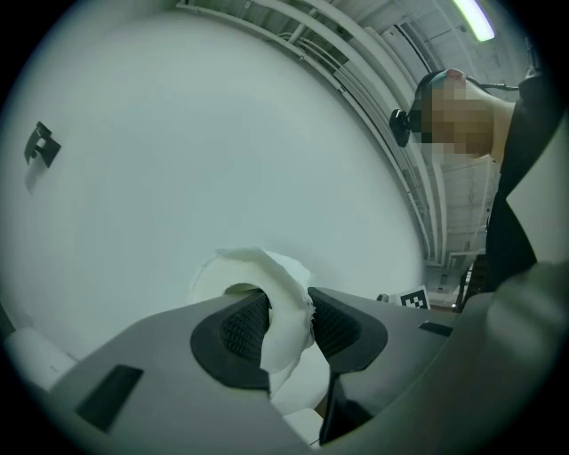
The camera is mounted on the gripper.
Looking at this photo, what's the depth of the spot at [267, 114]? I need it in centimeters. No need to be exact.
52 cm
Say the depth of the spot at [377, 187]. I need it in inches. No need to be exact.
39 in
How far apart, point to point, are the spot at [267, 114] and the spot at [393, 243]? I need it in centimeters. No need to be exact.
148 cm
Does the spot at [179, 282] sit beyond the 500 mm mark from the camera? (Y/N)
N
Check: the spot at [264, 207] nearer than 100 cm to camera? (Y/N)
Y
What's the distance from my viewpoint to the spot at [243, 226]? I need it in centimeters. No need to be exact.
43 cm
